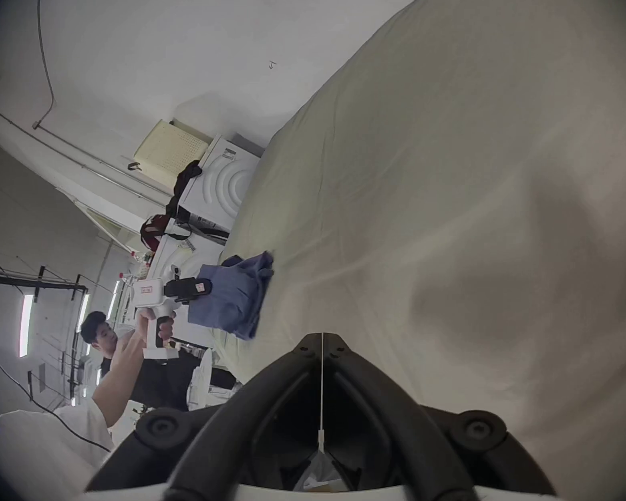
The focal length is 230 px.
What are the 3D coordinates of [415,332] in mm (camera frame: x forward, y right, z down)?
(151, 75, 62)

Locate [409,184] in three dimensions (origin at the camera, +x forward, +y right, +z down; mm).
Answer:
(208, 96, -66)

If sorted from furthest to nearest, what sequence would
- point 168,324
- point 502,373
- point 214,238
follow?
1. point 214,238
2. point 168,324
3. point 502,373

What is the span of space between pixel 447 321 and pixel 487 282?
0.125 ft

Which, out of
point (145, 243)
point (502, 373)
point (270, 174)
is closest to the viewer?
point (502, 373)

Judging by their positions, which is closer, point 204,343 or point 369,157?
point 369,157

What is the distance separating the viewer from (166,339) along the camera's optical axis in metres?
0.436

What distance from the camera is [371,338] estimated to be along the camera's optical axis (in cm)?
18.4

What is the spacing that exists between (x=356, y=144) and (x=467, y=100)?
0.191 meters

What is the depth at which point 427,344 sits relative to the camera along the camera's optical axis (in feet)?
0.457

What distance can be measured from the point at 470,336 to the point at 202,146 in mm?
1774

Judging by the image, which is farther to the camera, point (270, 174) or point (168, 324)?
point (270, 174)

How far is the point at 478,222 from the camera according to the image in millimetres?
135

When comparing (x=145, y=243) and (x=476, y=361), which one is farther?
(x=145, y=243)

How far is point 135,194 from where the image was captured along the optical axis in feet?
5.380

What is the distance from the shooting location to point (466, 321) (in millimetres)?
122

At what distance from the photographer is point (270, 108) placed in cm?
116.3

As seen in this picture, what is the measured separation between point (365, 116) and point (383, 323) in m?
0.337

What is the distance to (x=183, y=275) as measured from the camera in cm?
106.2

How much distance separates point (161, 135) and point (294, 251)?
1578 millimetres

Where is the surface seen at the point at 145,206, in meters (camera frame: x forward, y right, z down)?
(1.686, -1.520, -0.376)

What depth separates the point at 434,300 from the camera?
0.148 meters

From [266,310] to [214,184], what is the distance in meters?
1.089
